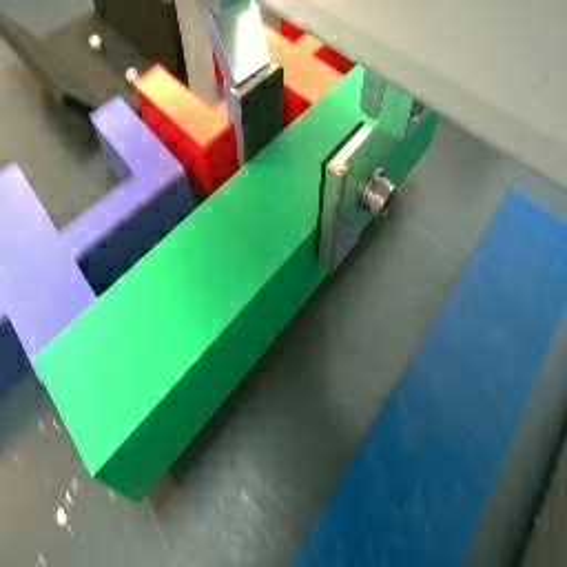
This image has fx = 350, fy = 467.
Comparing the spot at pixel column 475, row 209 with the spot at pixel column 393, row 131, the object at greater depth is the spot at pixel column 475, row 209.
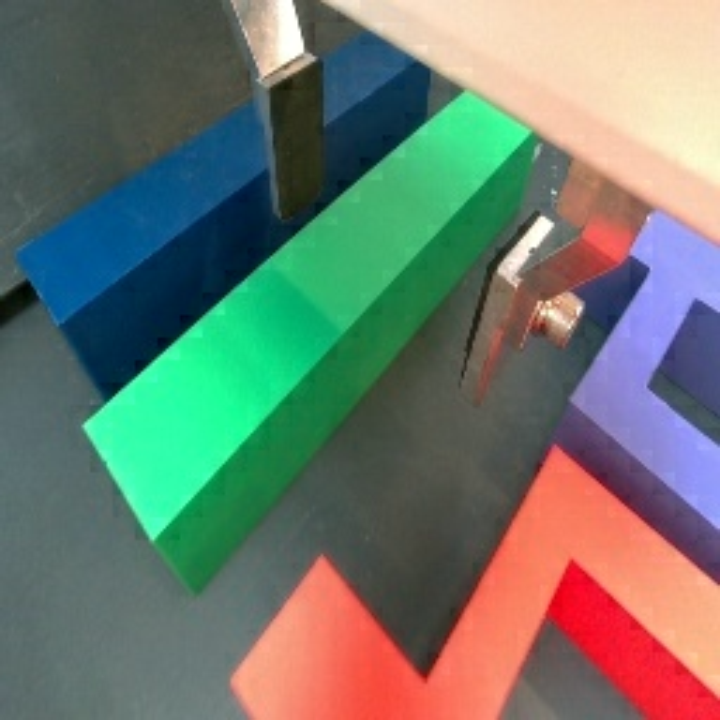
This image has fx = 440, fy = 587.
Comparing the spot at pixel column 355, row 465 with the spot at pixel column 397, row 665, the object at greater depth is the spot at pixel column 355, row 465.
